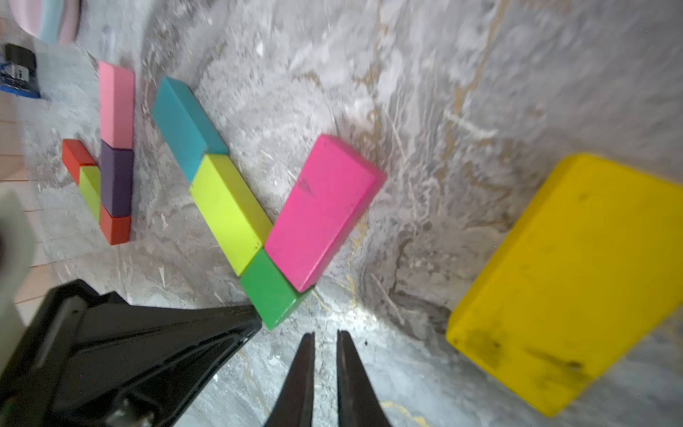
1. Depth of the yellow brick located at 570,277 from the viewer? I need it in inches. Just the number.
2.4
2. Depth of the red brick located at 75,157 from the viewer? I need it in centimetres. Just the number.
26.6
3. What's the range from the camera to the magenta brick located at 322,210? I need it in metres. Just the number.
0.098
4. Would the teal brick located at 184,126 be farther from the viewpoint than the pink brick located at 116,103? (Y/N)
N
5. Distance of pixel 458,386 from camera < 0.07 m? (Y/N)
N
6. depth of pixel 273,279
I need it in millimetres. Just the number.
118
